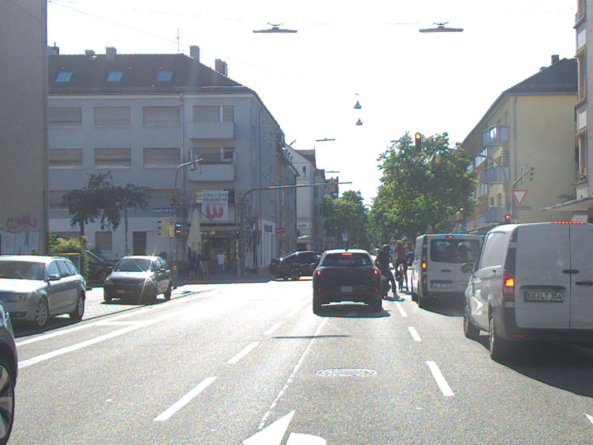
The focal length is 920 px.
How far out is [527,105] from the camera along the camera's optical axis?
212 feet

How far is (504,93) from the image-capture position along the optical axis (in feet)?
210

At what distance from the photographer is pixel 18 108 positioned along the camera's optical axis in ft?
102

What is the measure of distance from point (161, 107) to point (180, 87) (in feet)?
6.63

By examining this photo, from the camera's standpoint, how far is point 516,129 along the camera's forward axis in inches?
2545

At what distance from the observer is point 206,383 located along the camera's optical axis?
422 inches

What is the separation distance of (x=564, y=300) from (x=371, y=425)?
16.2 ft

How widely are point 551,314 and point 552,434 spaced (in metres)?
4.68

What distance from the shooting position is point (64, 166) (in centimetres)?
6727

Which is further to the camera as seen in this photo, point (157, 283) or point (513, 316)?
point (157, 283)

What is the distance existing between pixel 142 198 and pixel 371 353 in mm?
50338

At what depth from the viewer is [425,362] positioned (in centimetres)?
1230

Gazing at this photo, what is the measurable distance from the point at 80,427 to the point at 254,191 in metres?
58.8

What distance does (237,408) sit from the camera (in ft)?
29.2

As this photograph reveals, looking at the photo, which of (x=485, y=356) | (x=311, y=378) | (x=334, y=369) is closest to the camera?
(x=311, y=378)

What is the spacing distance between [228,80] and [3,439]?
61.2 m

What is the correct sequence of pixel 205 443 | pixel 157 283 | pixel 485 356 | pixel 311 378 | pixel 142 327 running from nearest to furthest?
pixel 205 443 → pixel 311 378 → pixel 485 356 → pixel 142 327 → pixel 157 283

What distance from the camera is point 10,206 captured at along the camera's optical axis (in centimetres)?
3009

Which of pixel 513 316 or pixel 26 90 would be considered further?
pixel 26 90

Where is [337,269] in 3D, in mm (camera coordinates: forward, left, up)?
(22993, -1013, -1131)

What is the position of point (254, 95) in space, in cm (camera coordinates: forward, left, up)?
(6603, 298, 860)

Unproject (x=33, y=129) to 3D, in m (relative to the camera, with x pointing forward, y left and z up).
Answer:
(32.28, 8.90, 3.00)
